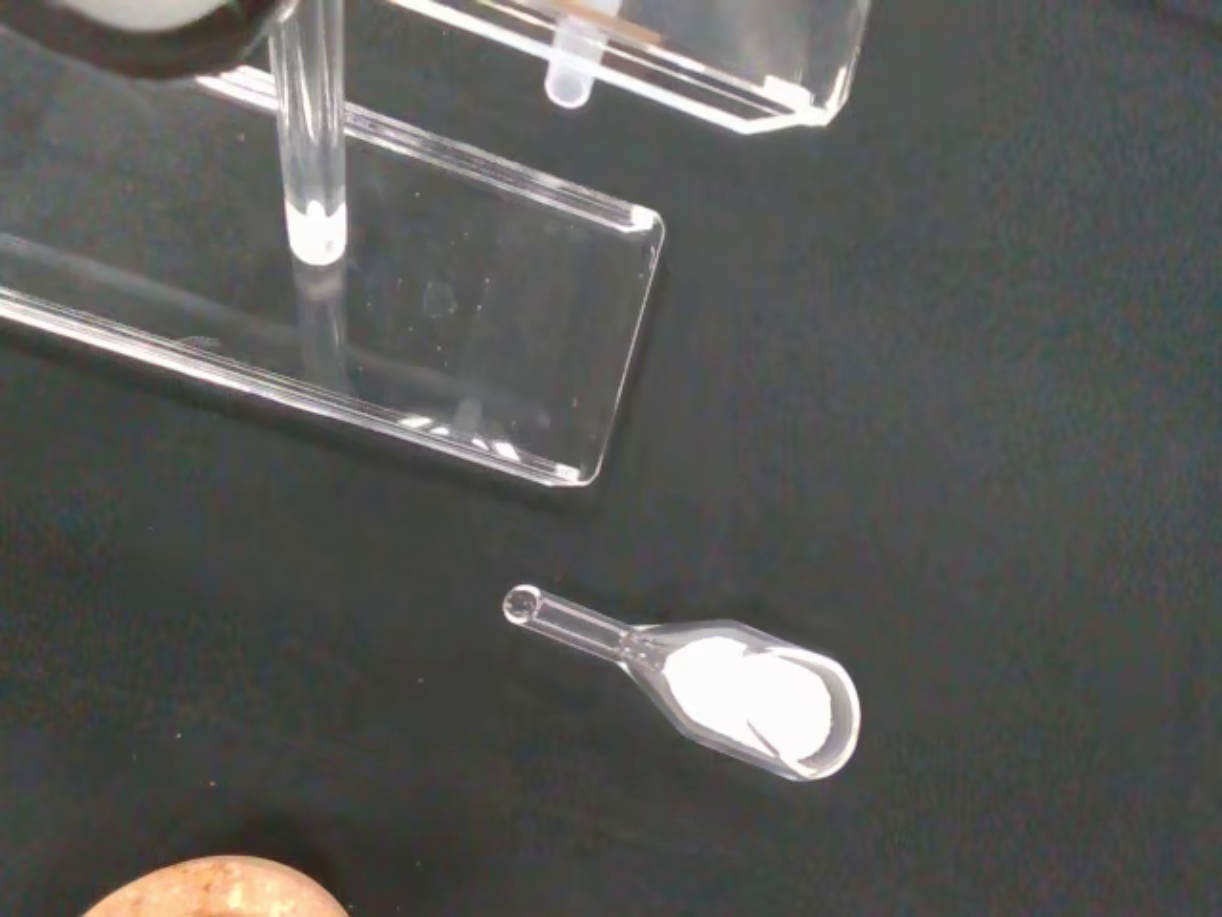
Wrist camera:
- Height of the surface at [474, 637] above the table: 0.0 centimeters.
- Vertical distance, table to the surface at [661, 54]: 18.2 centimeters.
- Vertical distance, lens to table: 33.3 centimeters.
